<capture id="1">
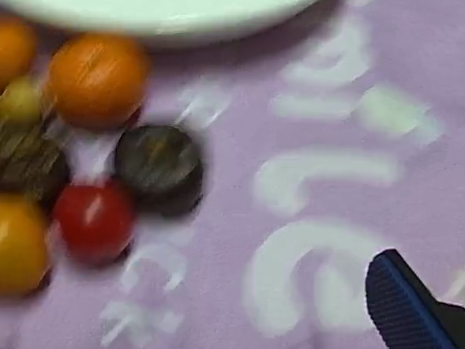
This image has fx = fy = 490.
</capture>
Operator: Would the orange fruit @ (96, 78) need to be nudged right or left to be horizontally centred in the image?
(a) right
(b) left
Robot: (a) right
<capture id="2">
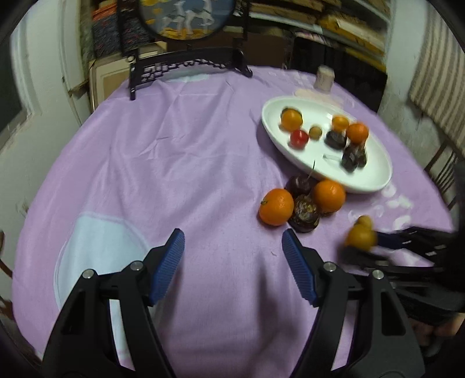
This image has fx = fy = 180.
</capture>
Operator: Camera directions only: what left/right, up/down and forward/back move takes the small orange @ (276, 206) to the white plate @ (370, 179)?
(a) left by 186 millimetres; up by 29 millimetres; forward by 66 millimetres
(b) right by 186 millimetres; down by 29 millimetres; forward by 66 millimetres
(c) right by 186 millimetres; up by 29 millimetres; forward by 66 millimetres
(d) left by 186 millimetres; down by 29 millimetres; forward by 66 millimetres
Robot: (c) right by 186 millimetres; up by 29 millimetres; forward by 66 millimetres
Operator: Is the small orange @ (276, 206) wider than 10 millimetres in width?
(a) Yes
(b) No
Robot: (a) Yes
